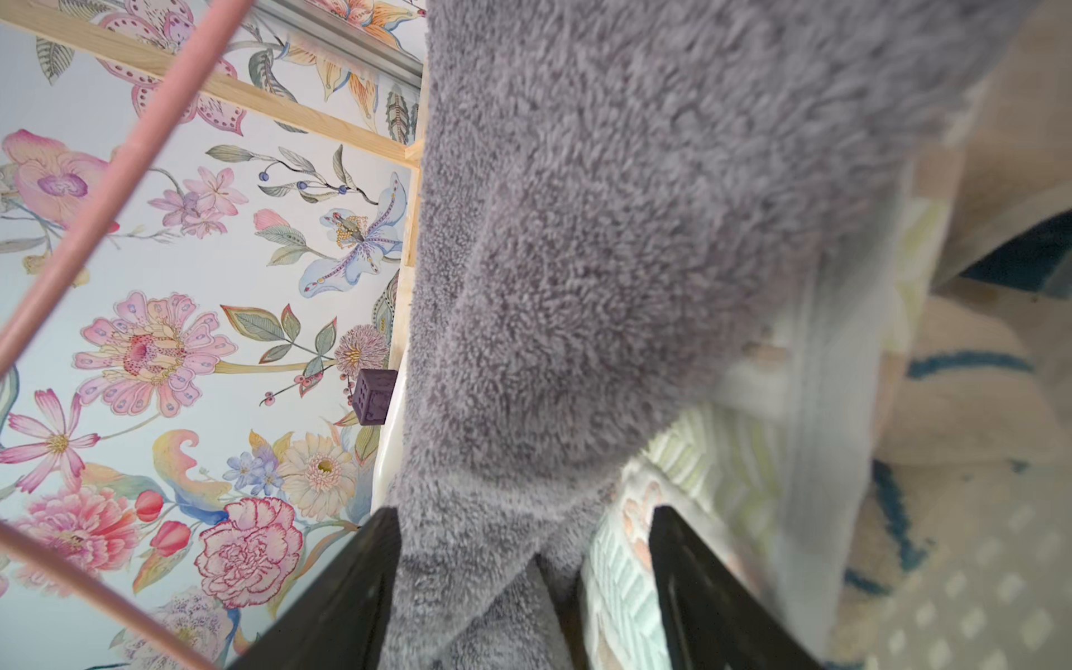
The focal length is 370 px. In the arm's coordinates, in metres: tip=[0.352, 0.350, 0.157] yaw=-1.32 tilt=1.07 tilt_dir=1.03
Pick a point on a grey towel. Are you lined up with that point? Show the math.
Grey towel: at (664, 147)
Going straight down, the gripper lands at: (648, 504)
Offset right in the image: about 0.052 m
Offset up in the image: about 0.068 m
Image right, in the arm's axes = (cos(yaw), sin(yaw)) = (cos(-1.32), sin(-1.32)) = (0.248, -0.969)
Image up, in the arm's axes = (-sin(yaw), cos(yaw)) = (0.969, 0.248)
Move = offset right * image right + offset up * image up = 0.052 * (0.248, -0.969) + 0.068 * (0.969, 0.248) = (0.079, -0.034) m
Goal = tip + move = (0.352, 0.350) + (0.079, -0.034) = (0.431, 0.316) m
Length of the move = sqrt(0.079^2 + (-0.034)^2) = 0.086 m
Lined up (within 0.02 m)? 0.086 >= 0.02, so no
